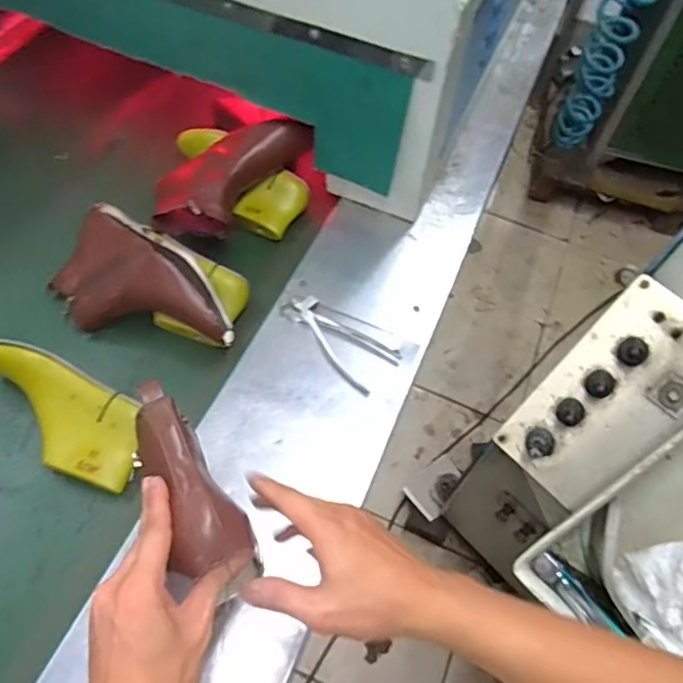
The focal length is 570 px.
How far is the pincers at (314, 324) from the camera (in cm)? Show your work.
Edges: (284, 305), (398, 364)
Physical span ≈ 19.3 cm
Apparent span = √((398 - 284)² + (364 - 305)²) = 128 px
Depth = focal length × physical span / apparent span = 570 × 19.3 / 128 = 85.9 cm
